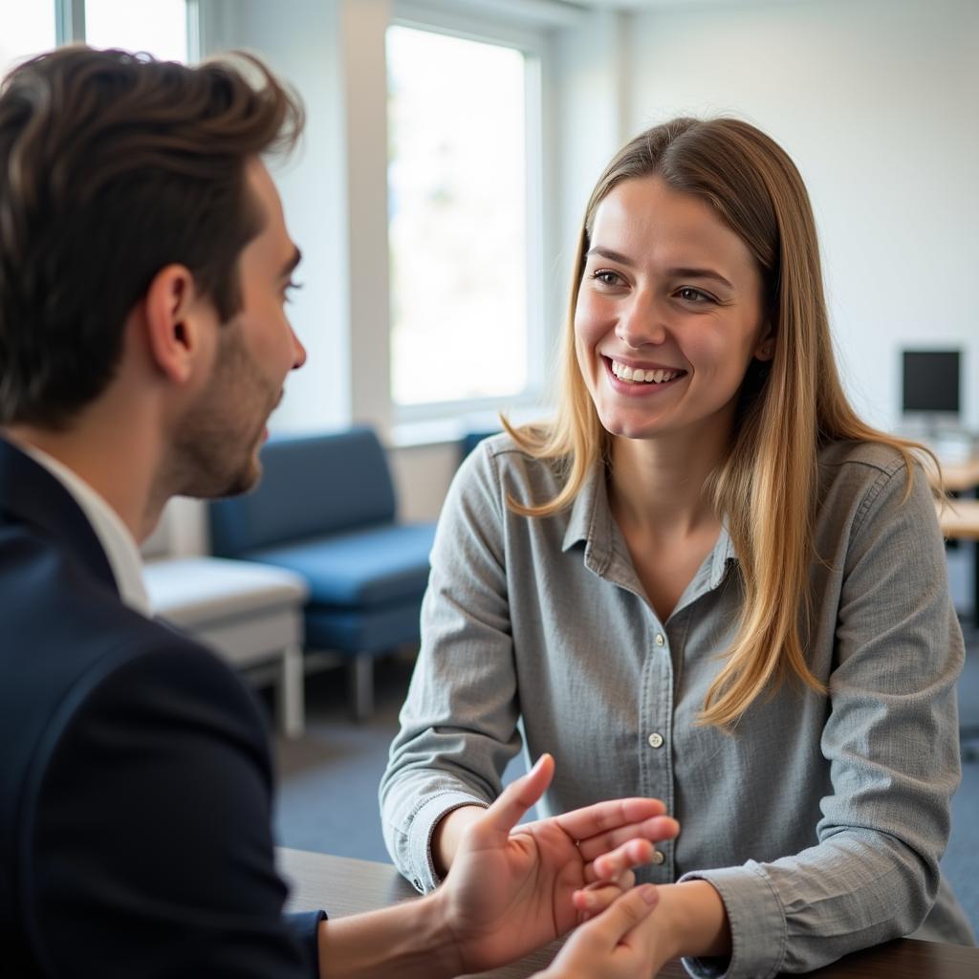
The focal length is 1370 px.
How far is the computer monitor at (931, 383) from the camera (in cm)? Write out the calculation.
Opposite edges: (930, 348), (930, 418)
Actual size ~ 31.2 cm
Size in the image = 418 - 348 = 70 px
Depth = focal length * actual size / size in the image = 1370 * 31.2 / 70 = 610.6 cm
